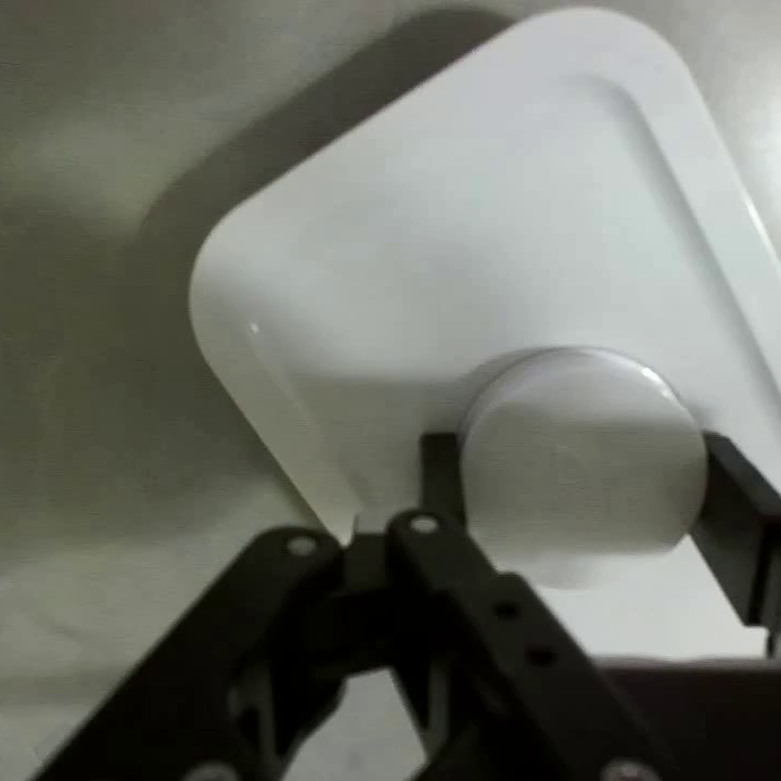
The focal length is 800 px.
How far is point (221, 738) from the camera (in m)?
0.083
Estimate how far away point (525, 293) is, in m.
0.156
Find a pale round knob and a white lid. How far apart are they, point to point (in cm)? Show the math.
Pale round knob: at (584, 466), depth ≈ 15.9 cm
White lid: at (448, 250), depth ≈ 15.2 cm
Gap in the image plane ≈ 5.0 cm
Depth gap = 15.9 - 15.2 = 0.7 cm
Straight-line distance = sqrt(gap in the image plane^2 + depth gap^2) = sqrt(5.0^2 + 0.7^2) = 5.0 cm
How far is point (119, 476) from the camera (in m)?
0.202
